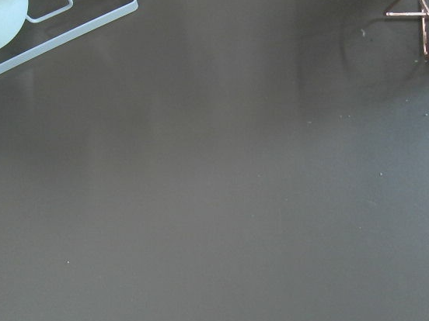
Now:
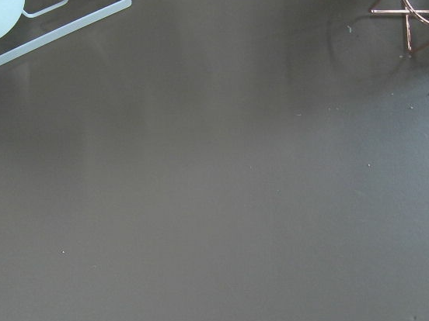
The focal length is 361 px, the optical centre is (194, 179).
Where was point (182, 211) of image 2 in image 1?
[189, 220]
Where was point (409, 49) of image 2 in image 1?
[425, 53]
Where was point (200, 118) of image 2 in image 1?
[208, 125]
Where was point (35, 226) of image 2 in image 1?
[41, 235]
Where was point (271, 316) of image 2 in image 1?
out of view
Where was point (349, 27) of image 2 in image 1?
[362, 31]
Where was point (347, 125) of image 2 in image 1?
[360, 133]
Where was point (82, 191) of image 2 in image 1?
[88, 200]
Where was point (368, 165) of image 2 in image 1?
[381, 174]
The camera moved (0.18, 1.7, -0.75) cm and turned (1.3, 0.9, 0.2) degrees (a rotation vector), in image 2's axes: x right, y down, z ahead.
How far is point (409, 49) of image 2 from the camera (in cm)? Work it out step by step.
In image 1: (425, 53)
Lens distortion: small
With the camera's turn undone = (425, 53) rotated by (-1.3, -0.9, -0.2) degrees = (415, 63)
Parallax in y = 63 − 49 = 14 px
Pixels from centre = 63 − 179 = -116 px
Depth = (focal length × move down − pixels from centre × move ahead) ÷ parallax = (361 × 1.7 − (-116) × (-0.75)) ÷ 14 = (613.7 − 87) ÷ 14 = 526.7 ÷ 14 = 37.6 cm
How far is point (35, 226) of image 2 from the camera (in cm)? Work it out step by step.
In image 1: (41, 235)
Lens distortion: small
With the camera's turn undone = (41, 235) rotated by (-1.3, -0.9, -0.2) degrees = (34, 244)
Parallax in y = 244 − 226 = 18 px
Pixels from centre = 244 − 179 = 65 px
Depth = (focal length × move down − pixels from centre × move ahead) ÷ parallax = (361 × 1.7 − 65 × (-0.75)) ÷ 18 = (613.7 − (-48.75)) ÷ 18 = 662.45 ÷ 18 = 36.8 cm
